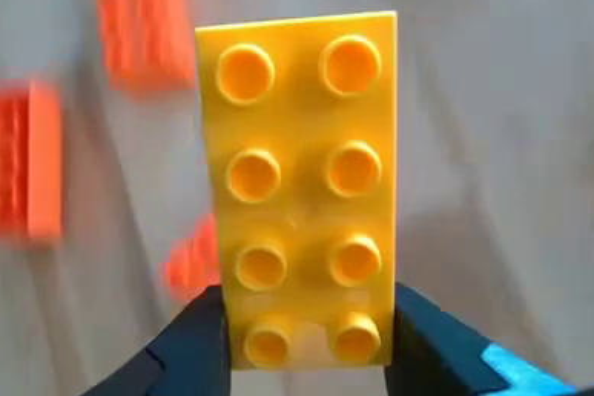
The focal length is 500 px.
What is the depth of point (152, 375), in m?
0.067
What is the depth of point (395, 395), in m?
0.086
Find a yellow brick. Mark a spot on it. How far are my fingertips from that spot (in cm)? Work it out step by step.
Where the fingertips would meet: pixel (300, 306), depth ~ 10.9 cm
Yellow brick: pixel (297, 74), depth ~ 7.8 cm
Ahead = object depth - fingertip depth = 7.8 - 10.9 = -3.1 cm
Right of the fingertips ~ -0.4 cm
Down from the fingertips ~ -4.2 cm
Straight-line distance = sqrt(ahead**2 + right**2 + down**2) = sqrt((-3.1)**2 + (-0.4)**2 + (-4.2)**2) = 5.2 cm
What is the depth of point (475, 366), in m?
0.068
